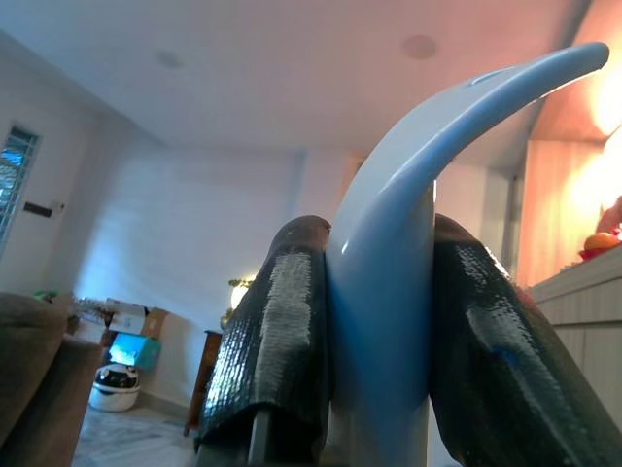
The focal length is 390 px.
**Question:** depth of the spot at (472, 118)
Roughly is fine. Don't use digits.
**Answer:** Six centimetres.

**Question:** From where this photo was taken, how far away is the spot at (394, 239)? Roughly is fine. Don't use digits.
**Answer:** Six centimetres.

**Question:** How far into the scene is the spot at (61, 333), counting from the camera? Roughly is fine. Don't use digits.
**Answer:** Ninety-one centimetres.

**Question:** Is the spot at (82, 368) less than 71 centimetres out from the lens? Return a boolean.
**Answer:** False

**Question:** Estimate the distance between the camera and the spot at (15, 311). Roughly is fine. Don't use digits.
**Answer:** Eighty-six centimetres.

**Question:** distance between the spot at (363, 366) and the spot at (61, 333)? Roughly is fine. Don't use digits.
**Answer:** One hundred five centimetres.

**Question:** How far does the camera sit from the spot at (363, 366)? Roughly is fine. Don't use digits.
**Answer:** Seven centimetres.

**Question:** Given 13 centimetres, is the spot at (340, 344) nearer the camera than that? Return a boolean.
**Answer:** True

